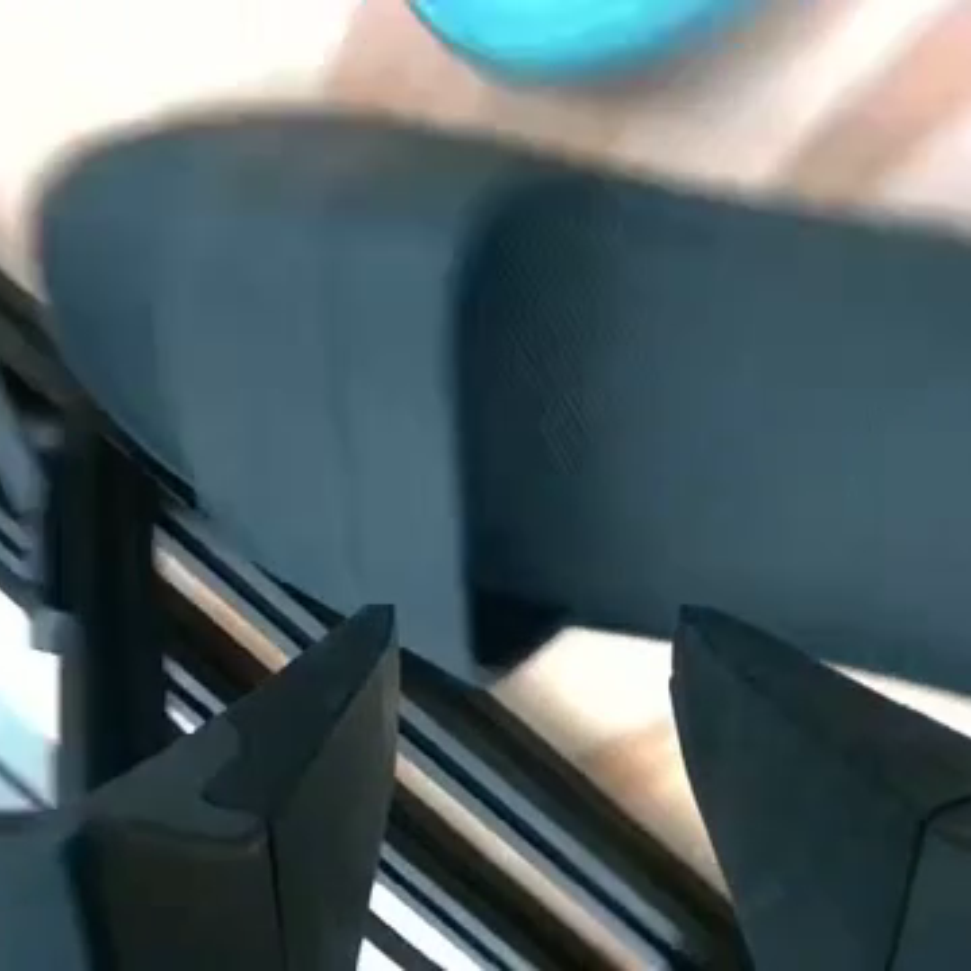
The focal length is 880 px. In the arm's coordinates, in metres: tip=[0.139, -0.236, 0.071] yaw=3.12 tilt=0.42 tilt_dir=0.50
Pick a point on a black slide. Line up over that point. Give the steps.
Black slide: pixel (540, 392)
Going straight down, the gripper lands at: (629, 451)
Error right in the picture ≈ -0.015 m
Error up in the picture ≈ 0.011 m
Picture right, in the arm's axes = (cos(yaw), sin(yaw)) = (cos(3.12), sin(3.12)) = (-1.000, 0.022)
Picture up, in the arm's axes = (-sin(yaw), cos(yaw)) = (-0.022, -1.000)
Move = error right × picture right + error up × picture up = -0.015 × (-1.000, 0.022) + 0.011 × (-0.022, -1.000) = (0.015, -0.011) m
New position = tip + move = (0.139, -0.236) + (0.015, -0.011) = (0.154, -0.247) m
Distance to move = √(0.015² + (-0.011)²) = 0.019 m
Already lined up (within 0.02 m)? 0.019 < 0.02, so yes
